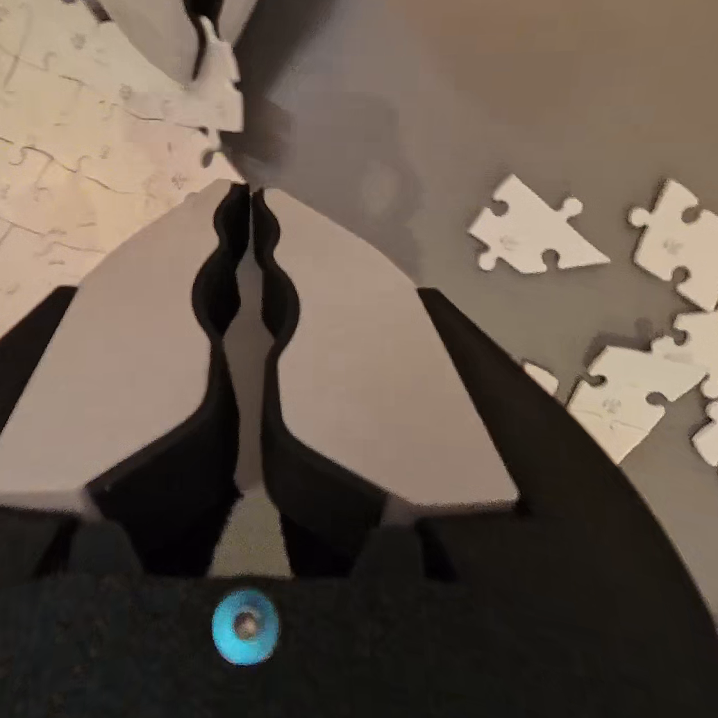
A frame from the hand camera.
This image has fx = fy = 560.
the point at (4,377) distance from viewpoint ... 0.07 meters
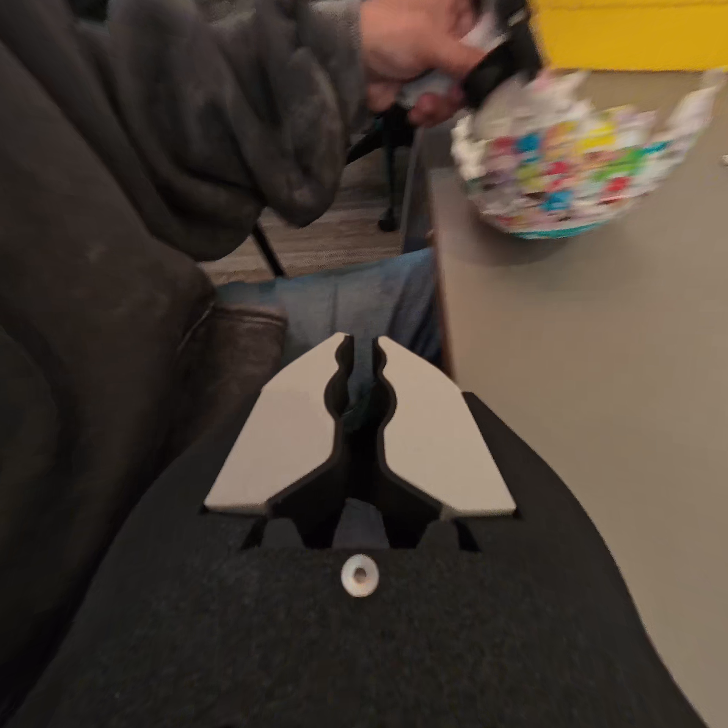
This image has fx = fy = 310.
the point at (59,10) distance from viewpoint ... 0.21 meters
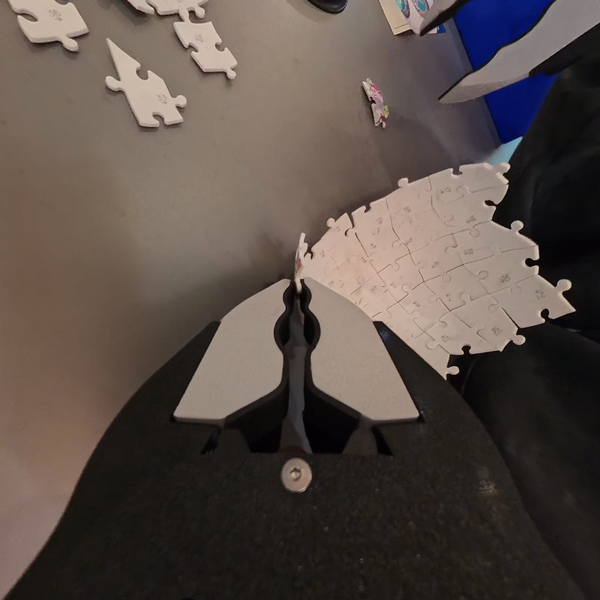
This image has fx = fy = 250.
the point at (478,317) distance from viewpoint ... 0.16 meters
